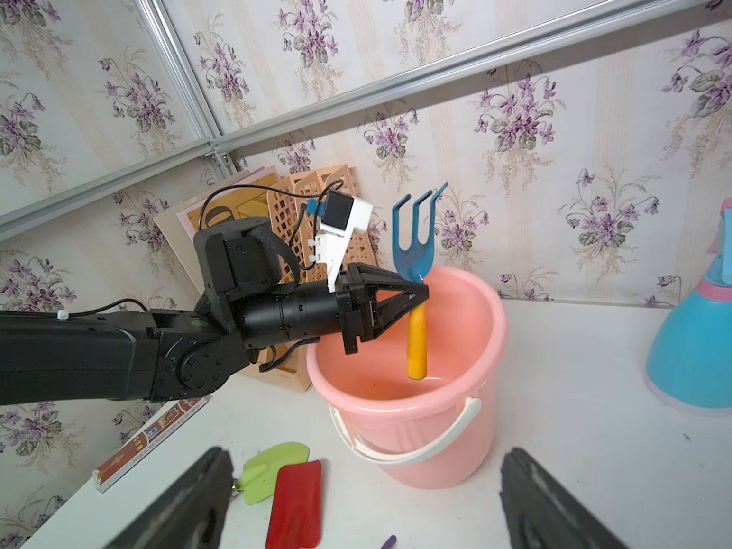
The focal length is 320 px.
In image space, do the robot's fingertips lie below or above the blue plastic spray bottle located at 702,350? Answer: In the image, the robot's fingertips are below the blue plastic spray bottle located at 702,350.
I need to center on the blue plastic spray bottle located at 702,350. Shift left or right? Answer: For alignment with the blue plastic spray bottle located at 702,350, the direction of travel is right.
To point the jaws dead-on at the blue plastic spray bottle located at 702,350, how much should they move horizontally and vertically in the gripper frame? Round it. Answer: To center the blue plastic spray bottle located at 702,350 on the tool axis, the gripper moves 36 centimetres right and 12 centimetres down.
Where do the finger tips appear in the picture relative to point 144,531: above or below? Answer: The finger tips appear above point 144,531 in the picture.
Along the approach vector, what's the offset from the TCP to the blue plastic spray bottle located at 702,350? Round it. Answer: The fingertips would draw even with the blue plastic spray bottle located at 702,350 after a forward move of 21 centimetres.
